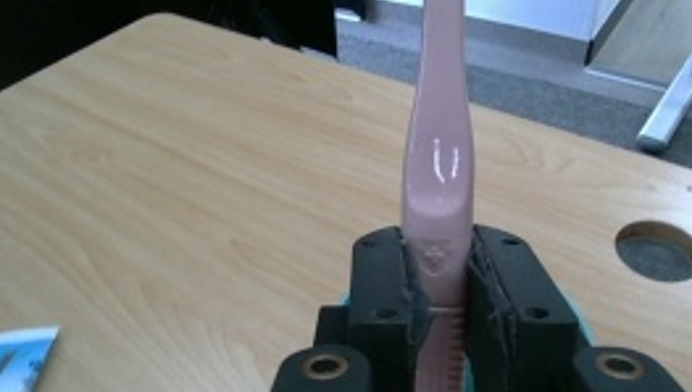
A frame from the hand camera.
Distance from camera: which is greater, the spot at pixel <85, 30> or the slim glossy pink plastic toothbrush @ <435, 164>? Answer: The spot at pixel <85, 30>, it's more distant.
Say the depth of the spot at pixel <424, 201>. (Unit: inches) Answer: I'd say 3.5 in.
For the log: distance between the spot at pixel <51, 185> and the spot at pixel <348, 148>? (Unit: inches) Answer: I get 8.6 in.
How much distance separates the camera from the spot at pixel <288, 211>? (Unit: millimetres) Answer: 383 mm from the camera.
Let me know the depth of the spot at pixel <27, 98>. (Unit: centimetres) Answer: Approximately 53.1 cm.
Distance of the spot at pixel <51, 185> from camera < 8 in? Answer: no
